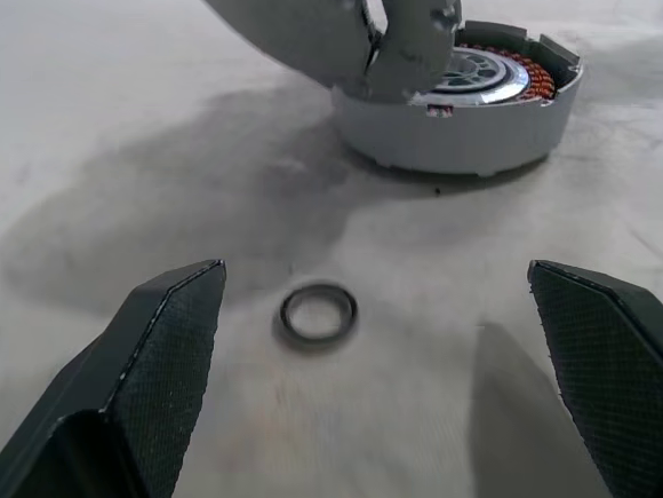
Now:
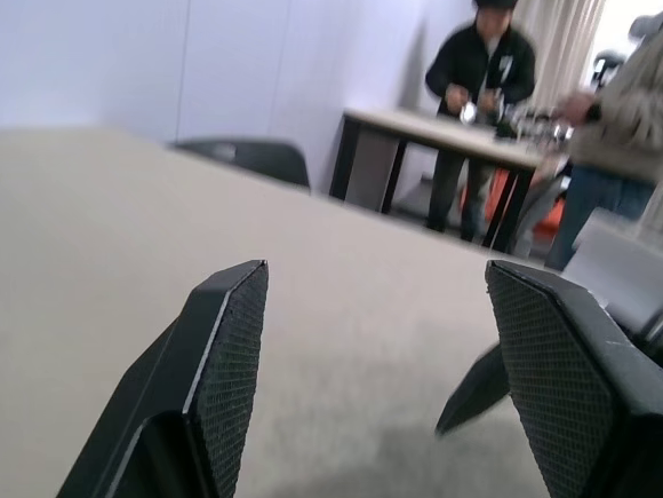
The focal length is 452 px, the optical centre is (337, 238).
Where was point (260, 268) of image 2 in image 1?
on the gripper
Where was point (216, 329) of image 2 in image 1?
on the gripper
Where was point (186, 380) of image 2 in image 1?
on the gripper
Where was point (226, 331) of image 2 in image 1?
on the gripper
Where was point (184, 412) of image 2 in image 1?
on the gripper
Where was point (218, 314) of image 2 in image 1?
on the gripper
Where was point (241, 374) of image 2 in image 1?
on the gripper
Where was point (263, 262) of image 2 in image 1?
on the gripper
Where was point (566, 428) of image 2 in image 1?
on the gripper
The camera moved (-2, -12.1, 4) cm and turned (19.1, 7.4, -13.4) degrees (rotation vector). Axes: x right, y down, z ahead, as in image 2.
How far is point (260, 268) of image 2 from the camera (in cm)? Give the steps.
Match in image 1: it moves with the camera, so can't triangulate
Depth: about 10.0 cm
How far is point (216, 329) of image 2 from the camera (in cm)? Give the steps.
Match in image 1: it moves with the camera, so can't triangulate
Depth: about 7.0 cm
